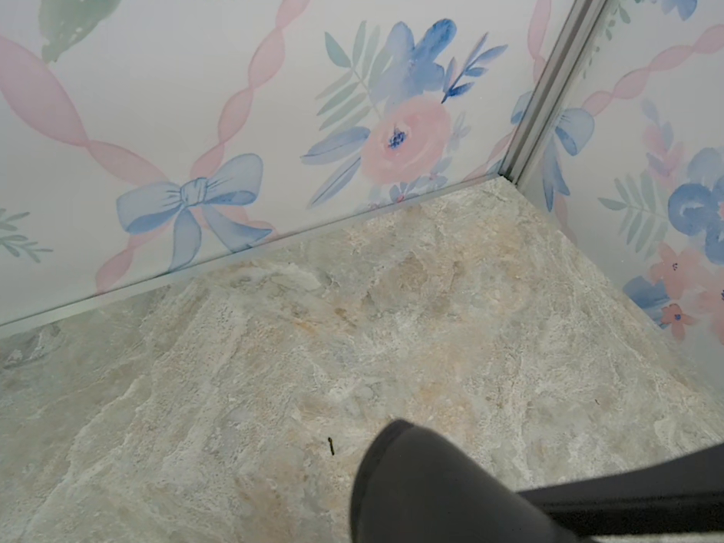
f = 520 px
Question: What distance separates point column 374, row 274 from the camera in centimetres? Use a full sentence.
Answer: From the viewpoint of this photo, point column 374, row 274 is 60.0 centimeters away.

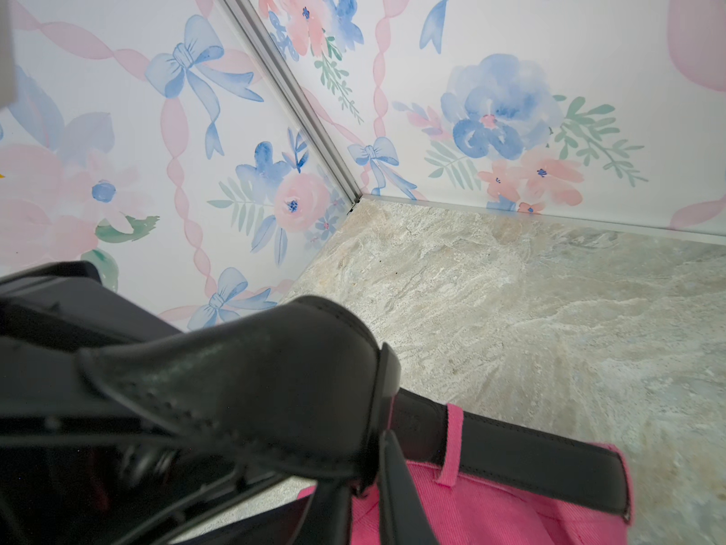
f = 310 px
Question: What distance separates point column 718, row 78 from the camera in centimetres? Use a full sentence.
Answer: From the viewpoint of this photo, point column 718, row 78 is 25.4 centimeters away.

